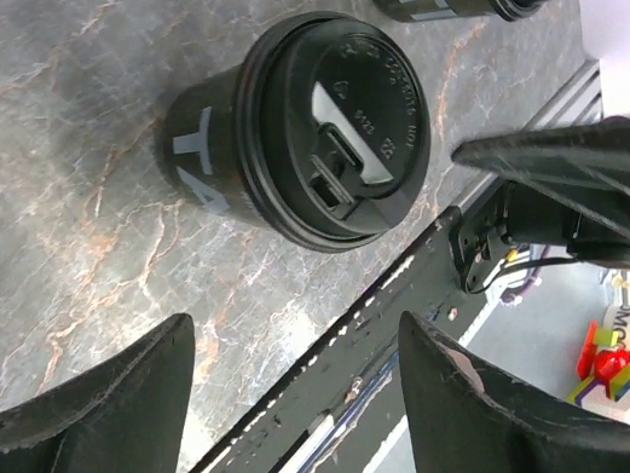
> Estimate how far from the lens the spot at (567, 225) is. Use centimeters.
Approximately 45.8cm.
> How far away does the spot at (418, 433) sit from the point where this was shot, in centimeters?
Approximately 11.8cm.
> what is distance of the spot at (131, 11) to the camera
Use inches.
Approximately 9.4in.
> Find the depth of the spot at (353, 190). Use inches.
Approximately 7.5in.
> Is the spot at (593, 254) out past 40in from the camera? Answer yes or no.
No.
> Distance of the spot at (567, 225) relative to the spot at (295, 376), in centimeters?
Approximately 28.0cm.
